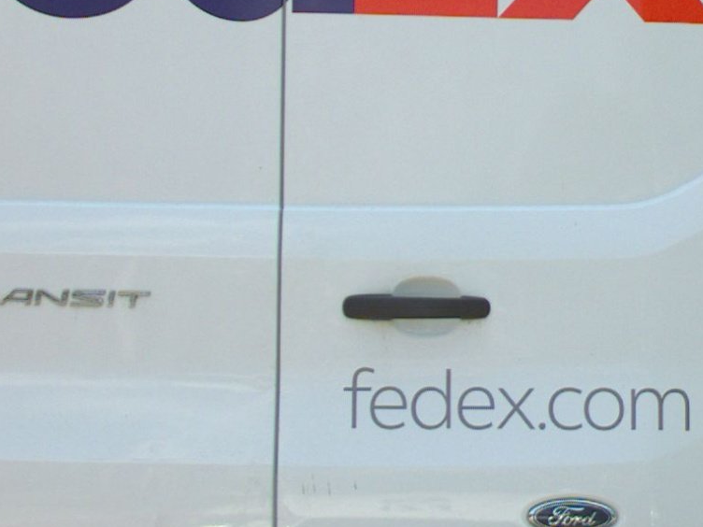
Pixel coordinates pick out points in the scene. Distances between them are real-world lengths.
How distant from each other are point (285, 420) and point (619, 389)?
540 mm

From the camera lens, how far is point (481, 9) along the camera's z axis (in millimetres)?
5173

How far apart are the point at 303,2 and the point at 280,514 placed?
82 centimetres

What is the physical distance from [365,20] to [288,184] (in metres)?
0.29

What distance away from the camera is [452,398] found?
5.13 meters

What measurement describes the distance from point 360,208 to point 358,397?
0.30 meters

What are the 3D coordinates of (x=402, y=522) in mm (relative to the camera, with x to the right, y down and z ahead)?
(82, 412, 5131)

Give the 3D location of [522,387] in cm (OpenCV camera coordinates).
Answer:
(27, 20, 512)

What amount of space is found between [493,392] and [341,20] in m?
0.65

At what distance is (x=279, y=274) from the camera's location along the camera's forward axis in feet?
17.0

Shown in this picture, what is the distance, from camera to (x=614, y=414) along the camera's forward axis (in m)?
5.16

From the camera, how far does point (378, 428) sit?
5.17 meters

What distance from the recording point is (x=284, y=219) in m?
5.17

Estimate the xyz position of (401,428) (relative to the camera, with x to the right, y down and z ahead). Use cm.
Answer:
(8, 26, 517)

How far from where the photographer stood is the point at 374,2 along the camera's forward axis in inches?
205

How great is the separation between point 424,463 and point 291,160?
0.53m

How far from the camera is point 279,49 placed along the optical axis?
5.23 metres

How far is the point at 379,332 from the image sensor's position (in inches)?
202
